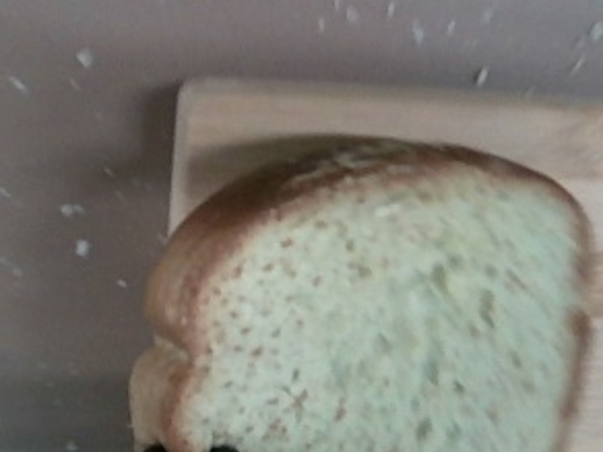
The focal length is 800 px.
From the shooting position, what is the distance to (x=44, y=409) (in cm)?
19.8

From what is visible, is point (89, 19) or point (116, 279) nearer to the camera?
point (89, 19)

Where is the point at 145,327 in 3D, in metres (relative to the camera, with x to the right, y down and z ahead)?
(-0.039, 0.025, 0.197)

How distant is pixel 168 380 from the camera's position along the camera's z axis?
16.3 centimetres

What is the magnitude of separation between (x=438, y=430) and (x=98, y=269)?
8.9cm

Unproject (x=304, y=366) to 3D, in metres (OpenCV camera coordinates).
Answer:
(0.000, 0.030, 0.173)

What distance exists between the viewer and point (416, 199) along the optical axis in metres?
0.17

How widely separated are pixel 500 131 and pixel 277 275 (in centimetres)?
6.4

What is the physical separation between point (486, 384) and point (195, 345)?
7.4cm

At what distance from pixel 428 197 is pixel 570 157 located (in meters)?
0.04

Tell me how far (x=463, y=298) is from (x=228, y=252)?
0.06 meters

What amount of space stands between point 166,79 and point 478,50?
0.245ft

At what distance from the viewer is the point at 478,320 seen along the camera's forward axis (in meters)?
0.19

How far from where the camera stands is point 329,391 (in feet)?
0.58

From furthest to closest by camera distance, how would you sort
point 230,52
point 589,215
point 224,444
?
point 589,215 > point 230,52 > point 224,444

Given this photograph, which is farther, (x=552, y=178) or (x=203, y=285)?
(x=552, y=178)

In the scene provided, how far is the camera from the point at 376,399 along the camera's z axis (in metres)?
0.18

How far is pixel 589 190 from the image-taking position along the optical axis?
0.20 metres

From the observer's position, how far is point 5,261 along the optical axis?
0.18 metres

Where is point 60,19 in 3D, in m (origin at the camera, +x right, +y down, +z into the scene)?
(-0.052, -0.044, 0.167)

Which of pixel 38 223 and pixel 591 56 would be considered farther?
pixel 591 56

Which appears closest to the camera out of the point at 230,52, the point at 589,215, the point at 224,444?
the point at 224,444

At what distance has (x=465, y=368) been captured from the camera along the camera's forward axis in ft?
0.63
